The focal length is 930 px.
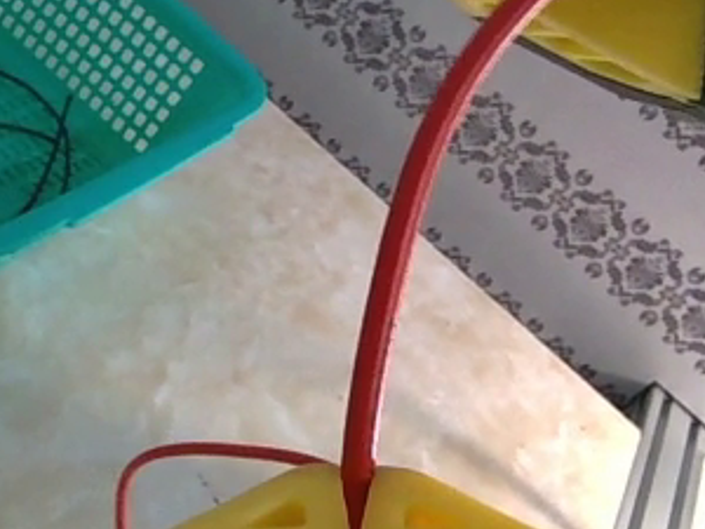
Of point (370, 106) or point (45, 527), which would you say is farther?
point (370, 106)

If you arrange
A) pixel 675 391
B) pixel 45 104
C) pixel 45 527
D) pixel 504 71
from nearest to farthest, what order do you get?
pixel 45 527 → pixel 45 104 → pixel 504 71 → pixel 675 391

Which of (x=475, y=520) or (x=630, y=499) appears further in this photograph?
(x=630, y=499)

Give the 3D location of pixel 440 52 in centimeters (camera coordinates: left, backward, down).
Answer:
(-7.3, -75.4, -17.5)

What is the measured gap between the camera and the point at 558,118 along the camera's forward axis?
2.413ft

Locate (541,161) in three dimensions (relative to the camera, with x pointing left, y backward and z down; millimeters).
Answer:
(-155, -757, -86)

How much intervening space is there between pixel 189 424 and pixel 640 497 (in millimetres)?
356

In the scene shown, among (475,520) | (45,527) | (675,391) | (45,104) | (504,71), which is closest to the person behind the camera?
(475,520)

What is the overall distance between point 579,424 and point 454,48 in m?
0.311

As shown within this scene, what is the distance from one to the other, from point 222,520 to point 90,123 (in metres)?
0.561

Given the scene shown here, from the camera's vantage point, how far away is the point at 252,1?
0.807 meters

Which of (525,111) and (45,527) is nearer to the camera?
(45,527)

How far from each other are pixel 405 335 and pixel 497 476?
0.373 feet

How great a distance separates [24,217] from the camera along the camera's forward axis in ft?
1.317

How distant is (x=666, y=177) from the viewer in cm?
71.9

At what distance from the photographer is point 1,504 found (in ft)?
1.412

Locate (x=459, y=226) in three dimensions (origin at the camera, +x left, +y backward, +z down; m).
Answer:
(-0.094, -0.815, -0.034)

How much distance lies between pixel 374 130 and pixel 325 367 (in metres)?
0.282

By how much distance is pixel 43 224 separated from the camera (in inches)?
15.93

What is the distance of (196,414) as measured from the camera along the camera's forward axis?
521mm

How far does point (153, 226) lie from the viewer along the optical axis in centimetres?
59.5

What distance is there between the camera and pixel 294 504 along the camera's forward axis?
0.085 m

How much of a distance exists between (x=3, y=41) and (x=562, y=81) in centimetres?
41.6
